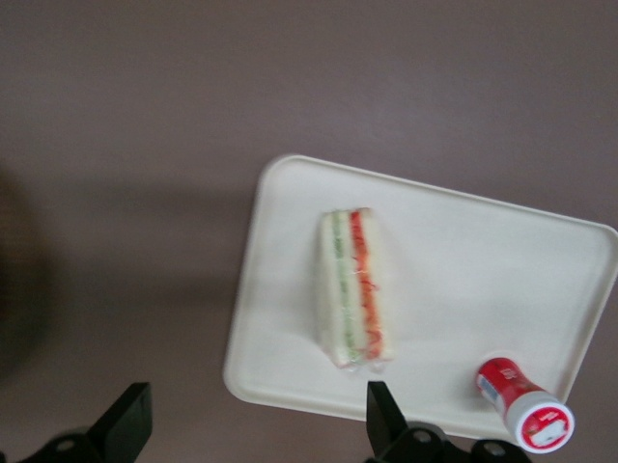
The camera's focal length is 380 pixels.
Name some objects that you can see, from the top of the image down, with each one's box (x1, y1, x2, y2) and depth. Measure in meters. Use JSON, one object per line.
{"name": "white tray", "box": [224, 155, 618, 440], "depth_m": 0.386}
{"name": "brown round object", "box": [0, 175, 51, 379], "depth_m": 0.370}
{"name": "wrapped sandwich", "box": [318, 208, 394, 368], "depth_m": 0.339}
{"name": "red and white bottle", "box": [476, 358, 575, 453], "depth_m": 0.327}

